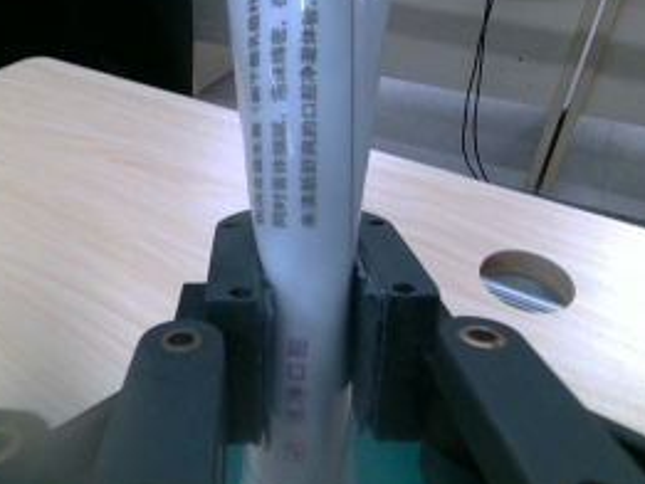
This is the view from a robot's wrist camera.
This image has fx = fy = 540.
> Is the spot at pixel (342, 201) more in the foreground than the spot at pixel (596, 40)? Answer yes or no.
Yes.
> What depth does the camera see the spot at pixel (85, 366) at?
0.258 m.
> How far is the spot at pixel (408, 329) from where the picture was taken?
0.080 m.
